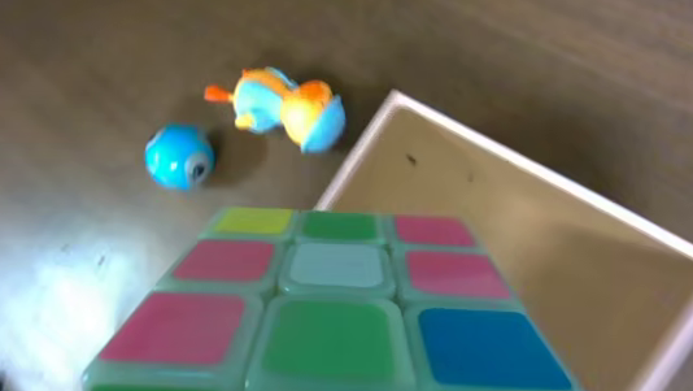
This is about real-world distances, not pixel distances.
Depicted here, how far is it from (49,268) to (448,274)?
19.93 inches

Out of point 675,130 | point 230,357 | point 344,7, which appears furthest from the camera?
point 344,7

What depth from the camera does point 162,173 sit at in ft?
1.19

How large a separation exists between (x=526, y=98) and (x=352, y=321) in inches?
12.81

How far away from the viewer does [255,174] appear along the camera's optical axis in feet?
1.28

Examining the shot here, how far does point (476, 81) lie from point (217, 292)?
33.1 cm

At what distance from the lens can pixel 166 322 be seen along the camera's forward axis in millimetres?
60

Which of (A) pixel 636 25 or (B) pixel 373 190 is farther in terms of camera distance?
(A) pixel 636 25

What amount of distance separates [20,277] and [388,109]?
0.46m

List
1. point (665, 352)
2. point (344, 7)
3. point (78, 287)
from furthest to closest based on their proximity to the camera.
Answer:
point (78, 287) > point (344, 7) > point (665, 352)

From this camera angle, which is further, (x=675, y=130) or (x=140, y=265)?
(x=140, y=265)

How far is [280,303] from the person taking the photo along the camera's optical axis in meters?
0.06

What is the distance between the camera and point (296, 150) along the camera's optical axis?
385 mm

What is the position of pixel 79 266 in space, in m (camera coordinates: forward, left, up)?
(0.430, 0.284, -0.076)

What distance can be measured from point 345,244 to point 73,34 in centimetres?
57.1

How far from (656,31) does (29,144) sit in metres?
0.64

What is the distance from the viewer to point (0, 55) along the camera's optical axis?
52.5 cm

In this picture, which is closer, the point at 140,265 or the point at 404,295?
the point at 404,295

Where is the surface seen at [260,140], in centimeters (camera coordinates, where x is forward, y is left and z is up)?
(39.6, 8.3, 5.2)

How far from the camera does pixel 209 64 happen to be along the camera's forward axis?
0.43 metres

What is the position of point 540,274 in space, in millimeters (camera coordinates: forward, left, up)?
(313, -139, -57)

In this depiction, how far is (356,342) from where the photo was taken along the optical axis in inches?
2.26

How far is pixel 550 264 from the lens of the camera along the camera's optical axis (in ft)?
1.02
